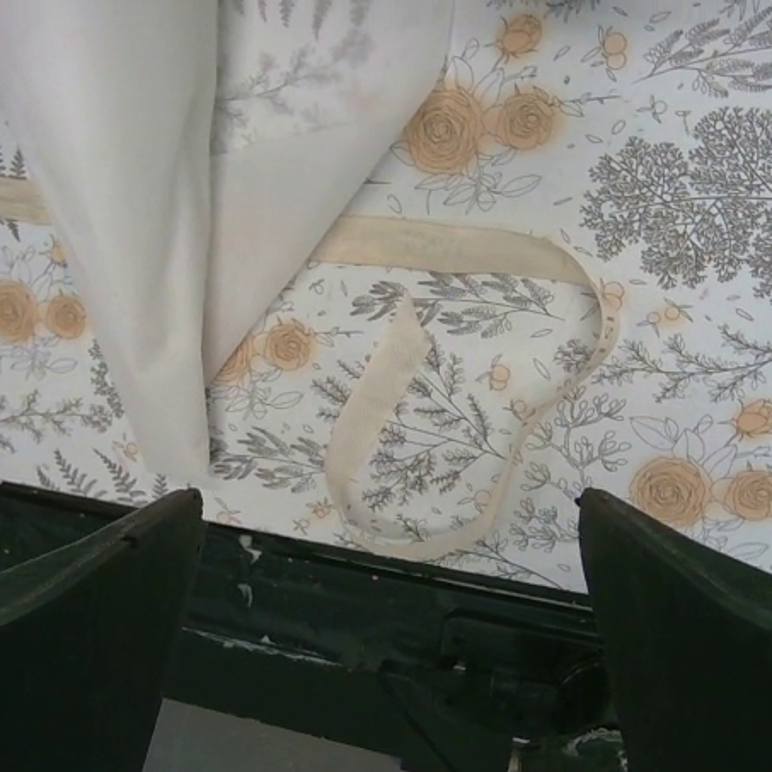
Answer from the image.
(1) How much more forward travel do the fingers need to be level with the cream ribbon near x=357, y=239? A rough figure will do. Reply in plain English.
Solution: The axial distance from the jaws to the cream ribbon near x=357, y=239 is 22cm.
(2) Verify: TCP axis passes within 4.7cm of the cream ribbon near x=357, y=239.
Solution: no
